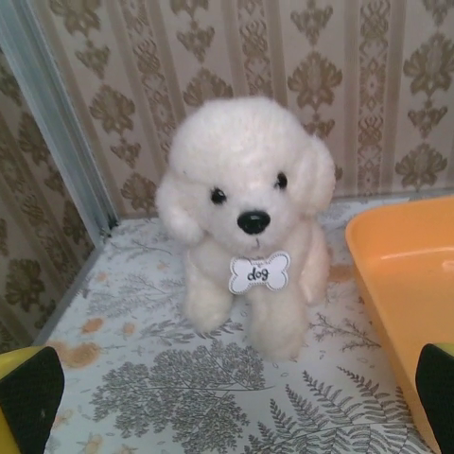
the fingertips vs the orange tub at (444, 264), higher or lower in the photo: lower
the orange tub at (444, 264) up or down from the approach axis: down
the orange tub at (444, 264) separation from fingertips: 14 inches
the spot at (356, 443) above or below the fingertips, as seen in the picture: below
